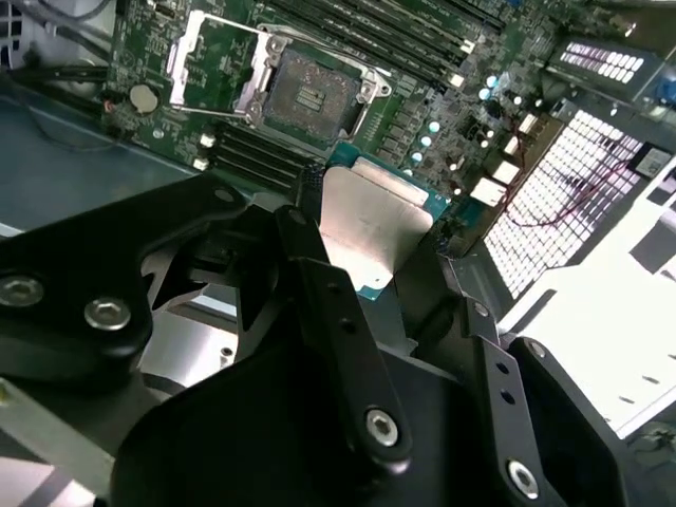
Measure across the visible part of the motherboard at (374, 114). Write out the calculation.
Physical span ≈ 32.7 cm
Opposite edges: (104, 114), (539, 114)
Apparent span = 539 − 104 = 435 px
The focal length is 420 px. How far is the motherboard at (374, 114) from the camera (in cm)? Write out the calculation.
Distance = focal length × physical span / apparent span = 420 × 32.7 / 435 = 31.6 cm
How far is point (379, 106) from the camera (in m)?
0.31
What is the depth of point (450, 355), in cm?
10.5
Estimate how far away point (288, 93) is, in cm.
30.6
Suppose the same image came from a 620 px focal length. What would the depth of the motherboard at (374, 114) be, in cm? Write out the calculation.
Distance = focal length × physical span / apparent span = 620 × 32.7 / 435 = 46.6 cm
